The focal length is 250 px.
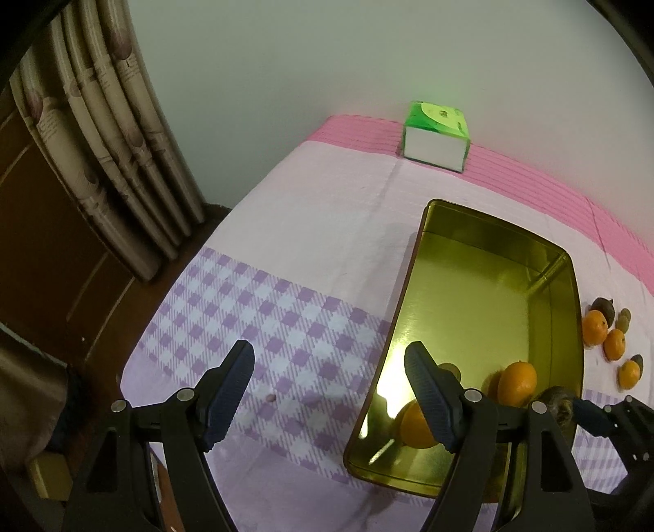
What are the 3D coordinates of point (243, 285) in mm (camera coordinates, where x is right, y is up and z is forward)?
(-80, -7, 232)

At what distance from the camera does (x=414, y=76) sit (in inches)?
12.26

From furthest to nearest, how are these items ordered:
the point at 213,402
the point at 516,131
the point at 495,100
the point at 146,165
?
the point at 146,165
the point at 516,131
the point at 495,100
the point at 213,402

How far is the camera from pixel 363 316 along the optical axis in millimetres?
207

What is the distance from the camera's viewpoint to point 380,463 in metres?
0.144

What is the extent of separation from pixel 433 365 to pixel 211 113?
0.766m

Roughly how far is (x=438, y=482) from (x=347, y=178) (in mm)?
338

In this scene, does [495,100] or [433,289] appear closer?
[433,289]

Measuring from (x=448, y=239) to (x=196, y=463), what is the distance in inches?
10.47

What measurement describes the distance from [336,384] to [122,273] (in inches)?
47.79

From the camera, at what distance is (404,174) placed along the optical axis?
0.309 metres

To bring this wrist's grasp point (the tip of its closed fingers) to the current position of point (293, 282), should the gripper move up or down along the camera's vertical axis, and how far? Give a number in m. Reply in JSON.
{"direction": "up", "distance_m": 0.032}

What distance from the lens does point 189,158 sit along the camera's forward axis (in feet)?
2.462

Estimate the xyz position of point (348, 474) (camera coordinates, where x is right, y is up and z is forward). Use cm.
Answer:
(1.4, -14.0, 14.2)

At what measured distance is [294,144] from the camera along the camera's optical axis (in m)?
0.552

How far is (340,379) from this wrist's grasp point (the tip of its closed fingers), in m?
0.066

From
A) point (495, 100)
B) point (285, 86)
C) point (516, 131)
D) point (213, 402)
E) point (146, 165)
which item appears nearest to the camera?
point (213, 402)

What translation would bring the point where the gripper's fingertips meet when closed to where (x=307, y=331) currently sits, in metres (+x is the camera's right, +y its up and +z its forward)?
(-0.017, -0.008, 0.073)

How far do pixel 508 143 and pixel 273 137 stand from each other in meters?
0.530

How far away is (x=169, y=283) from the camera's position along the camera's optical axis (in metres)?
0.906

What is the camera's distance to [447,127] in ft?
0.900

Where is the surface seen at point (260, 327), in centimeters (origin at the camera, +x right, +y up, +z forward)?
(-5.7, -4.1, 20.9)

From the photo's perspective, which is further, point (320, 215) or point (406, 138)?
point (406, 138)

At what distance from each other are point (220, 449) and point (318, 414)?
0.086m

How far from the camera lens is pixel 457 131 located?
269mm

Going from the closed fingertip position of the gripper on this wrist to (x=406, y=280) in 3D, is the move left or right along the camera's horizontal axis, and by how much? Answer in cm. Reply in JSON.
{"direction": "right", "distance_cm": 5.4}

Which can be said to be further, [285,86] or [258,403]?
[285,86]
